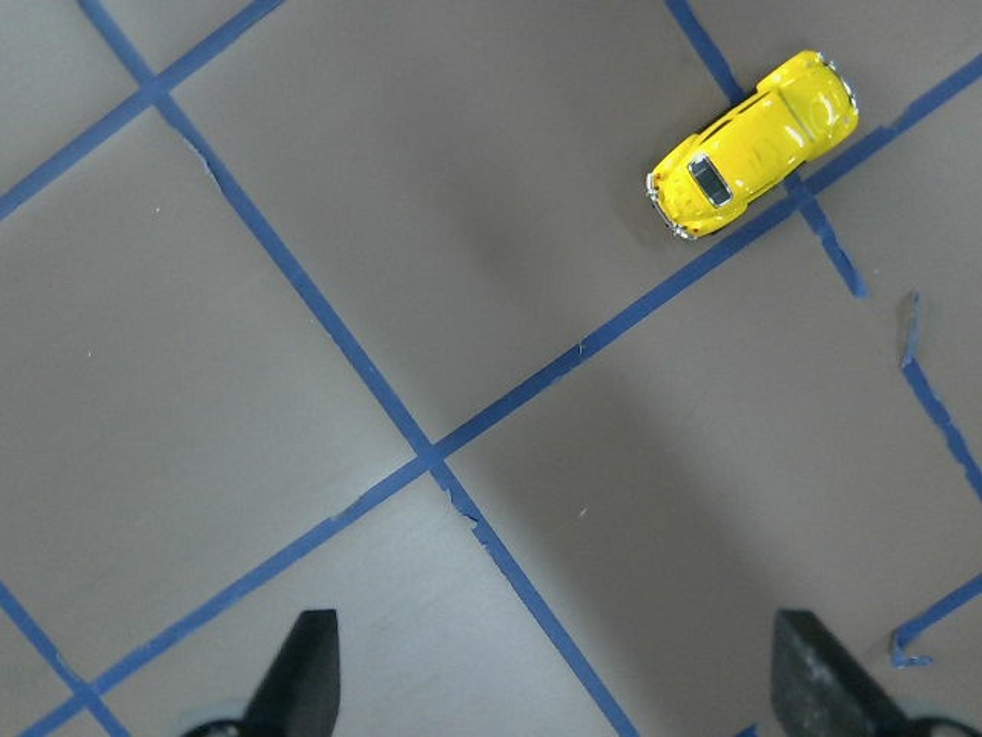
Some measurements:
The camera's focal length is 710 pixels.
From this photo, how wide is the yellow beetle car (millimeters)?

46 mm wide.

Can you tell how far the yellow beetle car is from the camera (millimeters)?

Depth: 366 mm.

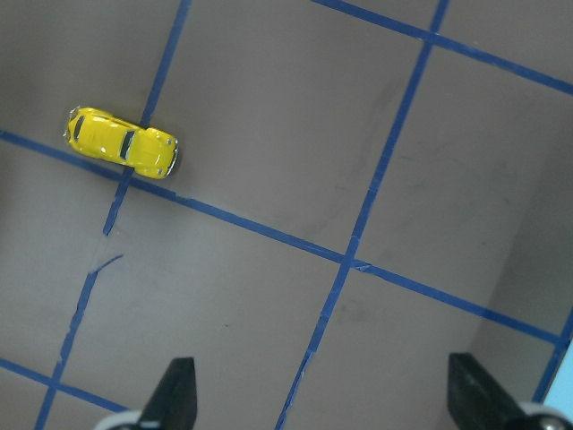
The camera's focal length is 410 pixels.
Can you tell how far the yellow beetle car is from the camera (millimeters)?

Depth: 396 mm.

